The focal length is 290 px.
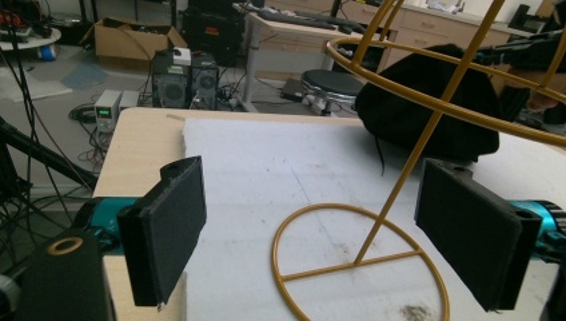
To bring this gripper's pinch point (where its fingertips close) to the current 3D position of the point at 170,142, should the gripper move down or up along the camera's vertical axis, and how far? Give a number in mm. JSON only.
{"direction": "up", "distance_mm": 33}

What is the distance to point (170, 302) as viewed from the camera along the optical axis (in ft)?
0.725

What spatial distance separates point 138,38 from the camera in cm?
216.2

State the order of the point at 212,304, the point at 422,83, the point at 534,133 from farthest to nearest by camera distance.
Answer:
the point at 422,83 → the point at 212,304 → the point at 534,133

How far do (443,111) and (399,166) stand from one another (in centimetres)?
35.8

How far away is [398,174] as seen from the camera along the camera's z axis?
1.388 ft

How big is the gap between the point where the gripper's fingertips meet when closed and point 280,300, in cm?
15.4

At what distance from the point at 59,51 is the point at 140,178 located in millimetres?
2766

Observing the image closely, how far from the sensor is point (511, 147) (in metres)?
0.609

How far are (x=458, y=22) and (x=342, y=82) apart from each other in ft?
6.294

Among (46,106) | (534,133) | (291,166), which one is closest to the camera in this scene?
(534,133)

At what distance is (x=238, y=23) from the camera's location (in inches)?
99.88

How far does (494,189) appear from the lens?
441 mm

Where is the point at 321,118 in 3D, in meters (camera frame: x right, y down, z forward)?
(0.073, -0.081, 0.560)

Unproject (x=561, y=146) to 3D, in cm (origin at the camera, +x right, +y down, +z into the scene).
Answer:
(9.8, -0.5, 10.1)

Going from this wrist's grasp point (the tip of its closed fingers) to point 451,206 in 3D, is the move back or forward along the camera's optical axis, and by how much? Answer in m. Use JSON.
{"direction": "back", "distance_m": 0.026}

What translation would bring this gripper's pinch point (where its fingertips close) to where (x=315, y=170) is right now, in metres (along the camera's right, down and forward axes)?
(0.034, 0.006, 0.277)

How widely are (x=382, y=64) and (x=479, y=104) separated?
2.588m

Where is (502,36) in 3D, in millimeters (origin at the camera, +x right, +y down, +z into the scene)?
(1901, -1072, 2490)

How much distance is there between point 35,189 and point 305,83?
1131 millimetres

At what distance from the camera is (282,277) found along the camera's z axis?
0.242 metres

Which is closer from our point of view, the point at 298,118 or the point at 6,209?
the point at 298,118

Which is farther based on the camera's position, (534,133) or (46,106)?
(46,106)

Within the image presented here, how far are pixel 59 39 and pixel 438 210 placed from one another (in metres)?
3.249

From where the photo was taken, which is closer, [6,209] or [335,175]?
[335,175]

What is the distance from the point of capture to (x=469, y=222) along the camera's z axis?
80mm

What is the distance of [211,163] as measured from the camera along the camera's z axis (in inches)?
14.19
